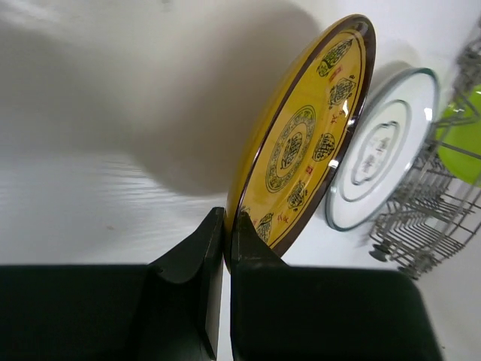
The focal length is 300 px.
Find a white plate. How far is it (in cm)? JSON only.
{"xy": [398, 114], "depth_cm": 30.6}
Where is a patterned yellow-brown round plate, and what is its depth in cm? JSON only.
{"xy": [297, 144], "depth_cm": 18.8}
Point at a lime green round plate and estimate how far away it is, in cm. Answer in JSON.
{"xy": [464, 137], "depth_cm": 41.6}
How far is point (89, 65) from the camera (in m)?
0.119
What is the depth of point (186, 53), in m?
0.142
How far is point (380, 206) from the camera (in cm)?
37.2
